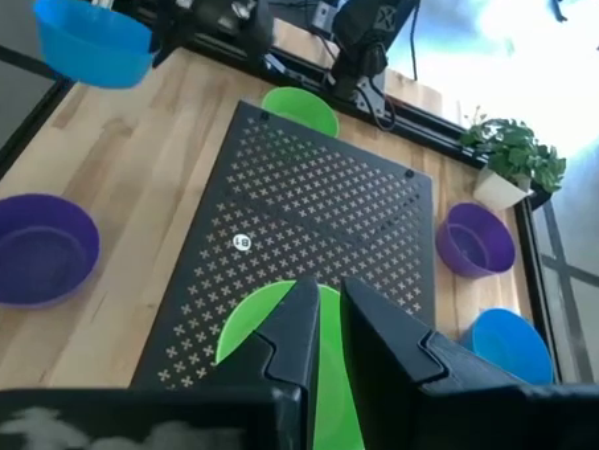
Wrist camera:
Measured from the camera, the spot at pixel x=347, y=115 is 737 mm away.
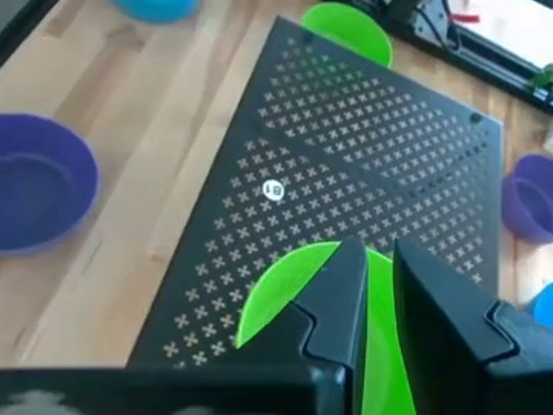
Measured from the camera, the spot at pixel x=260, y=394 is 37 mm away.
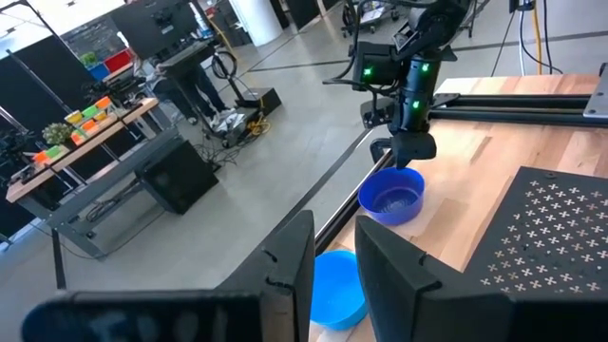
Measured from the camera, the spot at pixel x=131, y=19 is 2611 mm away.
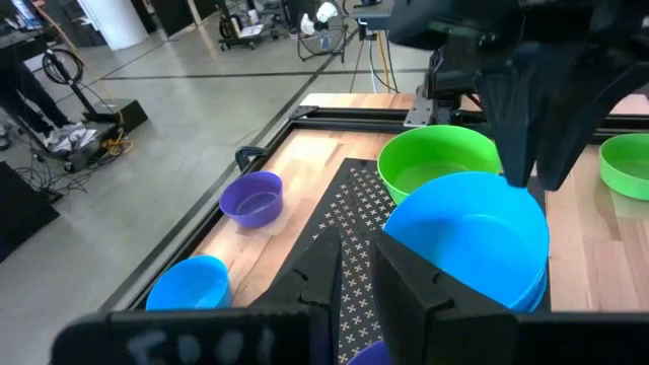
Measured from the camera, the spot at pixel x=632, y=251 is 415 mm away.
